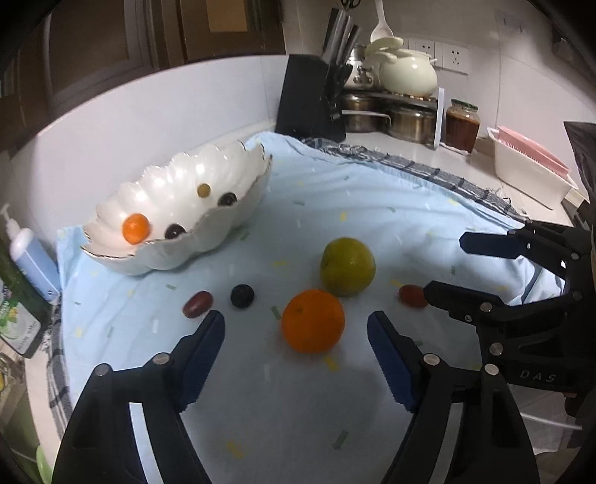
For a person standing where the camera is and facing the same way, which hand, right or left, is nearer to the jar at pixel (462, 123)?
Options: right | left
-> right
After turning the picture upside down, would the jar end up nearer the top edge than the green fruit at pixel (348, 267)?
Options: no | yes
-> no
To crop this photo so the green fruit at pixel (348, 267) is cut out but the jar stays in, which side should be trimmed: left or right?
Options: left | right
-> left
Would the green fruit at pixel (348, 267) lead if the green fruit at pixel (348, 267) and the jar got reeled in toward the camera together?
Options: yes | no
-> yes
